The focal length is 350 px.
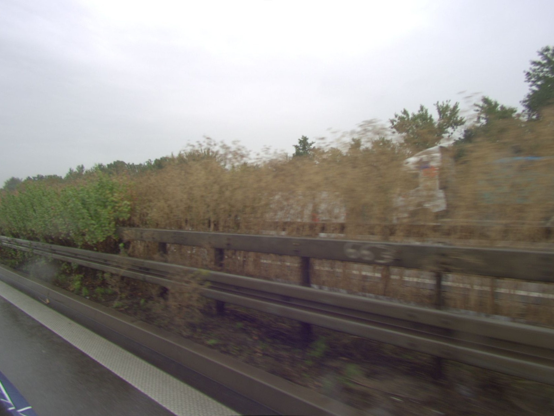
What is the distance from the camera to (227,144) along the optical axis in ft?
15.5

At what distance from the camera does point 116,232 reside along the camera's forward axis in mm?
5729

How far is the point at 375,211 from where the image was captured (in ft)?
11.0

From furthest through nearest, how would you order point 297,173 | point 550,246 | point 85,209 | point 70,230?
point 85,209, point 70,230, point 297,173, point 550,246

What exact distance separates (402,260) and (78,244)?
265 inches

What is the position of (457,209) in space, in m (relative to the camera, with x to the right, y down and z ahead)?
(1.57, 0.02, 3.03)

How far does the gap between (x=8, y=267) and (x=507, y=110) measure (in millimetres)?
11501

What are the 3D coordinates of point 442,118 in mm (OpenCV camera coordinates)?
(1604, -847, 3378)

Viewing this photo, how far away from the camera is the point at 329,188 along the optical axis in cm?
353

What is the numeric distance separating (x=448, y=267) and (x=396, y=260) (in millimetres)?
388

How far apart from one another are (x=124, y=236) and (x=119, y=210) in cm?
67

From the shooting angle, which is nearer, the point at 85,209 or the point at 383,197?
the point at 383,197

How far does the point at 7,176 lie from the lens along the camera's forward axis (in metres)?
9.27

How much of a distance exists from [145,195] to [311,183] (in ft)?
12.5

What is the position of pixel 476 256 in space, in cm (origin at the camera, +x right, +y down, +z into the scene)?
(135, 32, 236)

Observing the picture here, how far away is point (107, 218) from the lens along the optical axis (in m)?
5.76

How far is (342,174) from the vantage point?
12.1 feet

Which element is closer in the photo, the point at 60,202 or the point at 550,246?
the point at 550,246

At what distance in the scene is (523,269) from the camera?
7.40ft

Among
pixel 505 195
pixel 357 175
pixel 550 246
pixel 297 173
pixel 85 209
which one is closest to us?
pixel 550 246

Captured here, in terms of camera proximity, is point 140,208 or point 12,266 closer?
point 140,208

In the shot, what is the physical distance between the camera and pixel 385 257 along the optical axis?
286 centimetres

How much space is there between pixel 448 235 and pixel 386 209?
0.57 m
